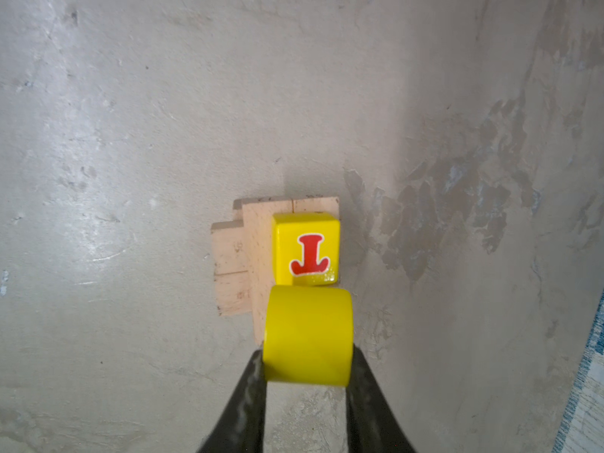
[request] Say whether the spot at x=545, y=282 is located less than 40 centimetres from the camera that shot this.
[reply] Yes.
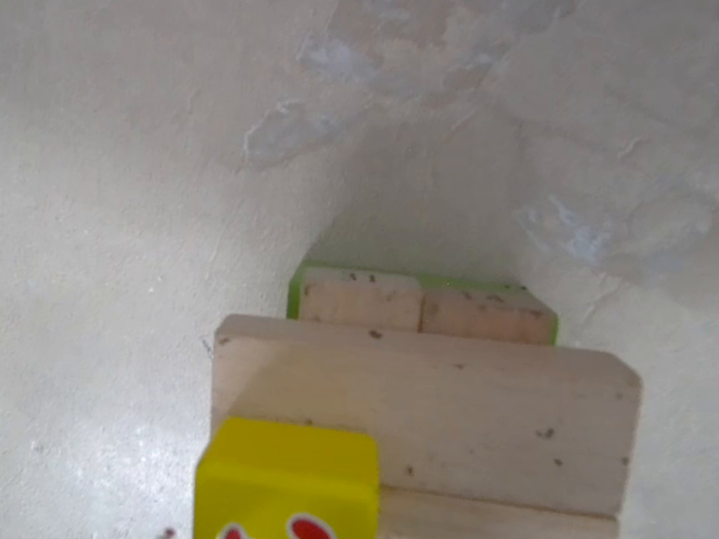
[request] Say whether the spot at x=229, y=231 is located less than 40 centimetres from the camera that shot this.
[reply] Yes.
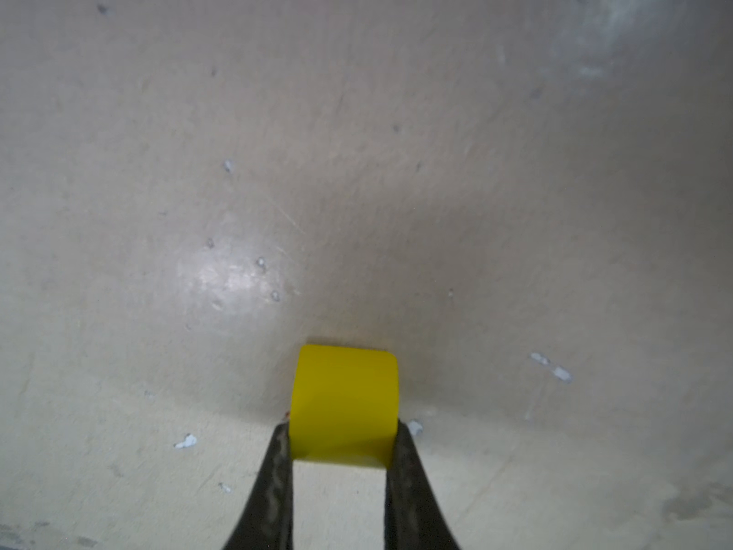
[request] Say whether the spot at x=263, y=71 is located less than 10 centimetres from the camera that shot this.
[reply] Yes.
